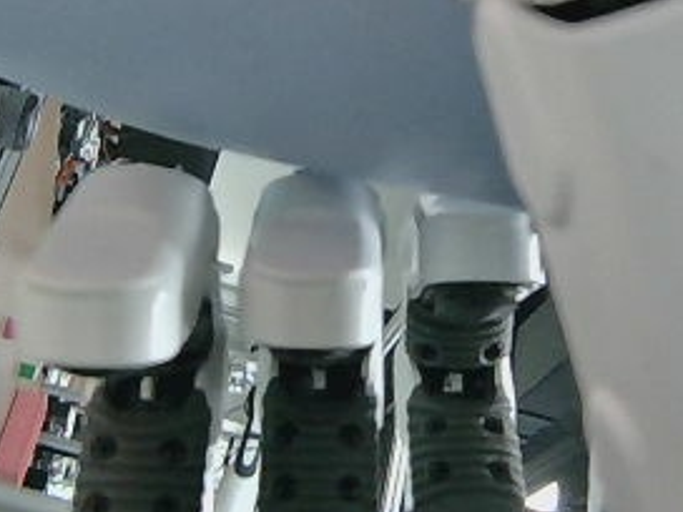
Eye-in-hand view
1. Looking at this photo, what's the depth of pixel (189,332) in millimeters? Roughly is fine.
Looks like 162 millimeters.
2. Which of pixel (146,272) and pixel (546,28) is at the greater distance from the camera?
Pixel (146,272), by depth.
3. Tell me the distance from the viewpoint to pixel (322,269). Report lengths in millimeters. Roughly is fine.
It's about 170 millimeters away.
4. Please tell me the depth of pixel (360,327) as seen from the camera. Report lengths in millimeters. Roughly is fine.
172 millimeters from the camera.
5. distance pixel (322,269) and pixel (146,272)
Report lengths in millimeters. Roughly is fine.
That's roughly 30 millimeters.
